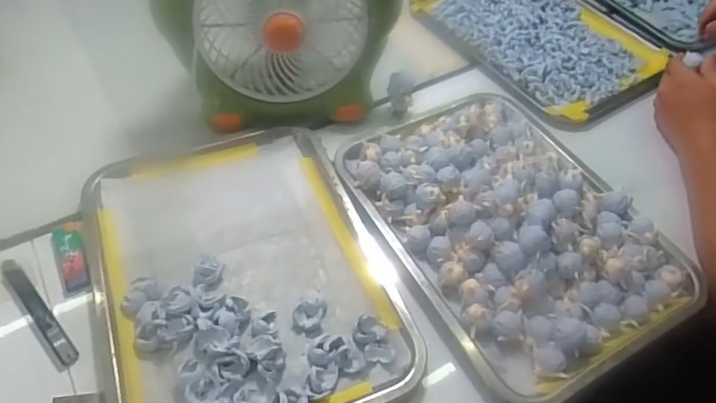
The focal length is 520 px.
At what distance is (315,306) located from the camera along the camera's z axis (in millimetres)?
499

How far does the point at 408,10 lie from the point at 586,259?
50.6cm

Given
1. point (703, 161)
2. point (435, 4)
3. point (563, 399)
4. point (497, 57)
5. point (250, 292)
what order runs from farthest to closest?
point (435, 4)
point (497, 57)
point (703, 161)
point (250, 292)
point (563, 399)

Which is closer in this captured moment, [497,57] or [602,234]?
[602,234]

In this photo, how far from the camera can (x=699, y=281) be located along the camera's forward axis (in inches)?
20.31

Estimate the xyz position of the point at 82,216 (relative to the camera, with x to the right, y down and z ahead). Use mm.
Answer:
(-289, 15, 549)

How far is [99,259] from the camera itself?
51.8cm

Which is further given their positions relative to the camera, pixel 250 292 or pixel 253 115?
pixel 253 115

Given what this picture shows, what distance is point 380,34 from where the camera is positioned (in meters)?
0.591

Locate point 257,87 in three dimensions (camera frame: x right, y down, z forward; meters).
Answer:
(-0.118, -0.135, 0.614)

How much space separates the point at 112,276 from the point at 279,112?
0.260 metres

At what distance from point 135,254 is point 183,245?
0.153 ft

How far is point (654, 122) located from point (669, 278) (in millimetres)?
235

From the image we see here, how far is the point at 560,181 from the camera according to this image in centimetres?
57.9

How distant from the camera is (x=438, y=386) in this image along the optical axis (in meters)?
0.465

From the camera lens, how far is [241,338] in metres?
0.461

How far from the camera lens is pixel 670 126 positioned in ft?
2.113

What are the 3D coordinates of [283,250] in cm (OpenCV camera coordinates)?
(-7.7, 5.1, 54.1)

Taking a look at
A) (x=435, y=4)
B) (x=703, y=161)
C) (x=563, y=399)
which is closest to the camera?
(x=563, y=399)

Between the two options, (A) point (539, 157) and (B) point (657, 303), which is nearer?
(B) point (657, 303)

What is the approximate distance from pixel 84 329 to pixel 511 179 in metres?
0.451

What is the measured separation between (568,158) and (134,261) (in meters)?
0.489

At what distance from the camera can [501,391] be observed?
0.452 meters
